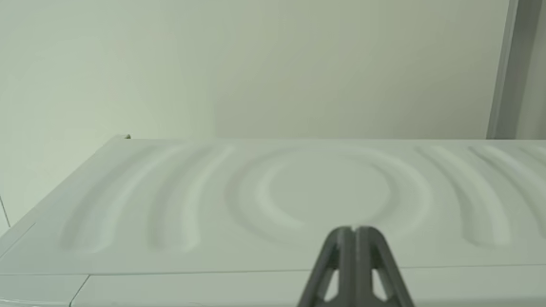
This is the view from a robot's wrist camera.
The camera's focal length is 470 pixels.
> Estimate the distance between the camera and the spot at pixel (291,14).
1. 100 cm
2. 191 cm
1
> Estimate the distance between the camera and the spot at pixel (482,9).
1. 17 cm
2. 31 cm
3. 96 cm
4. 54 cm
3
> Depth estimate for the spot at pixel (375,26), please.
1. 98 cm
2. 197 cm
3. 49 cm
1
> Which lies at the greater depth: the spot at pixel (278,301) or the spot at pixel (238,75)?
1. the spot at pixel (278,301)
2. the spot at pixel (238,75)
2
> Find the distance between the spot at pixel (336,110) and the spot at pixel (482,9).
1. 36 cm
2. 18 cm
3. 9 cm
1
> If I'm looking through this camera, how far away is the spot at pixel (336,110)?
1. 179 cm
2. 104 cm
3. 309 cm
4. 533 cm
2
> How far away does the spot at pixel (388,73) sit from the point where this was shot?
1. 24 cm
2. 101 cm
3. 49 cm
2
